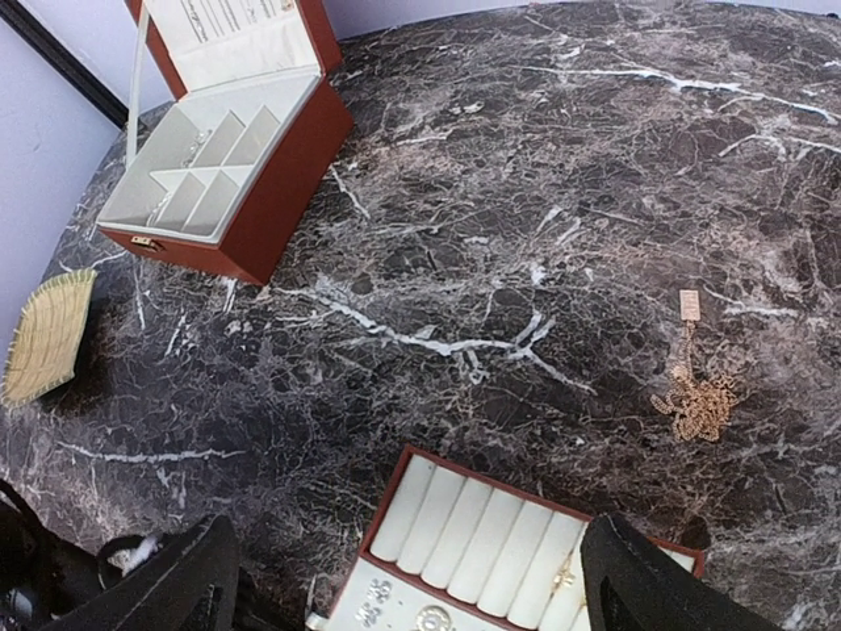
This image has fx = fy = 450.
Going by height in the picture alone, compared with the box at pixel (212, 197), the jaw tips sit lower.
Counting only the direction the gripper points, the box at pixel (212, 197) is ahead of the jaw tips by 31.0 cm.
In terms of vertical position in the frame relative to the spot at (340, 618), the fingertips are further up.
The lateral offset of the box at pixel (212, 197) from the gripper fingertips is 17.5 cm to the left.
